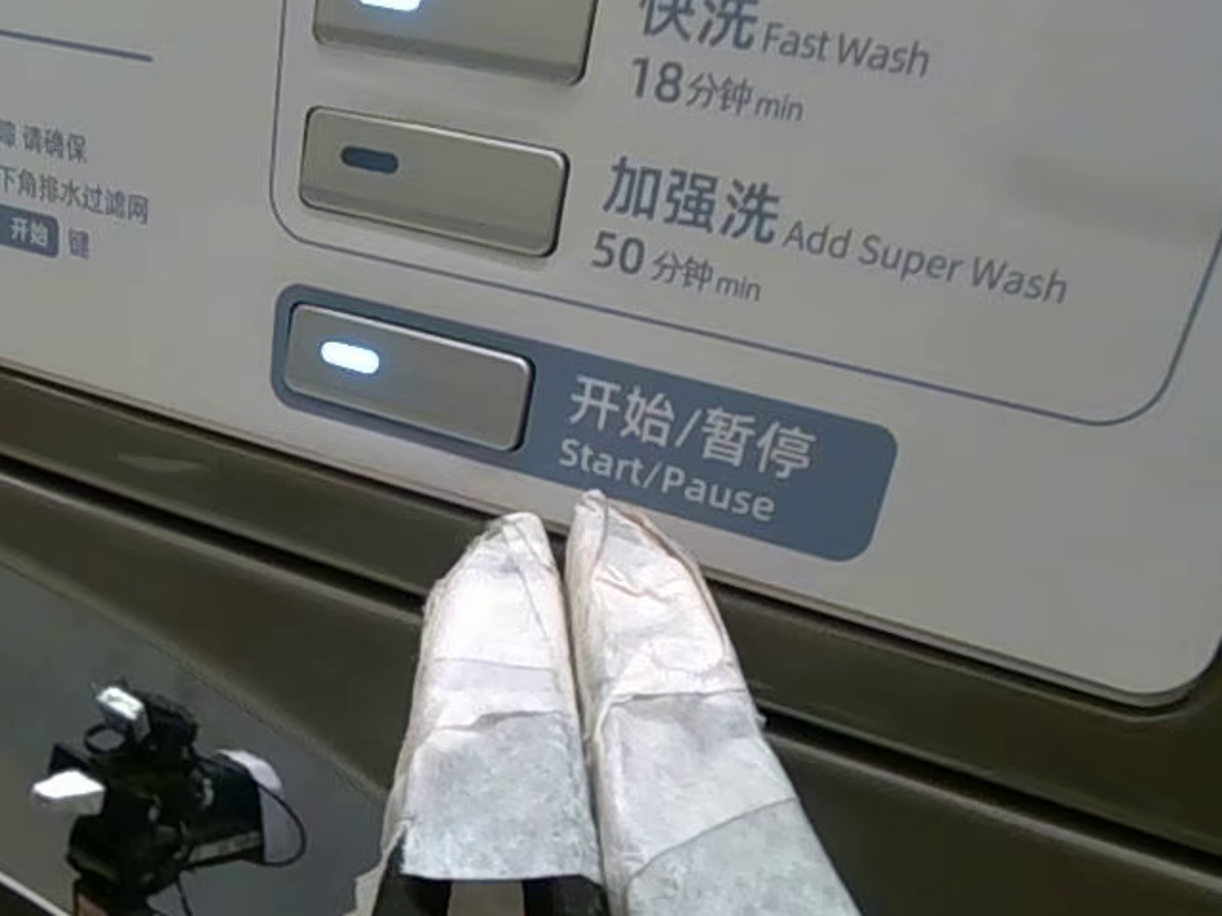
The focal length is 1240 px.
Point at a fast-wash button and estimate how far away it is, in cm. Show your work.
Position in the image: (391, 371)
Edges: (395, 422), (417, 331)
Size in pixels = √((417 - 395)² + (422 - 331)²) = 94 px
Physical size ≈ 1.2 cm
Distance from the camera = focal length · physical size / size in pixels = 1240 · 1.2 / 94 = 15.8 cm
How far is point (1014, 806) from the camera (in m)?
0.143
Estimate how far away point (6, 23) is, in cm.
15.9
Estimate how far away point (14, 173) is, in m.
0.167
